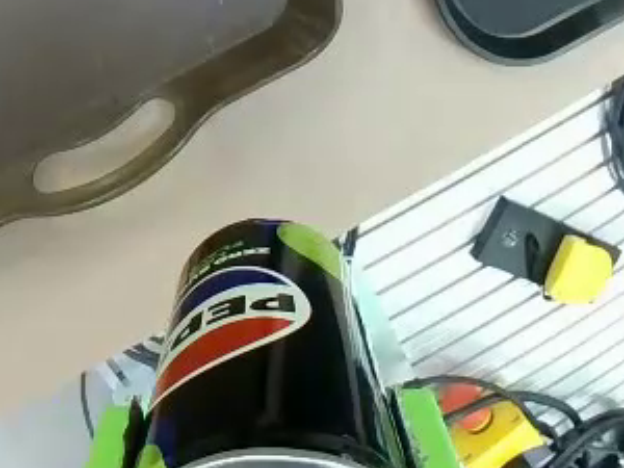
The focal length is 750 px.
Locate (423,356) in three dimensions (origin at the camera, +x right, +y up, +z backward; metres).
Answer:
(0.105, -0.115, -0.695)

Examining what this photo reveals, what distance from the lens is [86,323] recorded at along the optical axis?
0.438 metres

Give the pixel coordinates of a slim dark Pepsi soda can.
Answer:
(256,340)

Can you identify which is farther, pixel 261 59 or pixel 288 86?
pixel 288 86

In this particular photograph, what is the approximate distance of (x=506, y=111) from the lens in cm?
43.9

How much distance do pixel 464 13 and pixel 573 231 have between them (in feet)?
1.078

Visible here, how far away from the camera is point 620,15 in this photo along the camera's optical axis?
41.9 centimetres

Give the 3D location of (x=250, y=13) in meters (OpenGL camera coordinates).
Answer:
(-0.031, 0.113, -0.376)

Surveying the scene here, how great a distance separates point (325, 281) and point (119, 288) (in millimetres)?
272

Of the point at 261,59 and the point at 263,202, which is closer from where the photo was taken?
the point at 261,59

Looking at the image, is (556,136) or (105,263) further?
(556,136)

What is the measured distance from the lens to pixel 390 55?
0.407m

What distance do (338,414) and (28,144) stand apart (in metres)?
0.296

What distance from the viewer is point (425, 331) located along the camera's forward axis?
0.684 metres

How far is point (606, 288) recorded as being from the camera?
2.383 feet

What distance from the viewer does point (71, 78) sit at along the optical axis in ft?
1.209

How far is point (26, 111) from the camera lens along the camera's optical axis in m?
0.369

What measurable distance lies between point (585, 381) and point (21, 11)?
26.53 inches
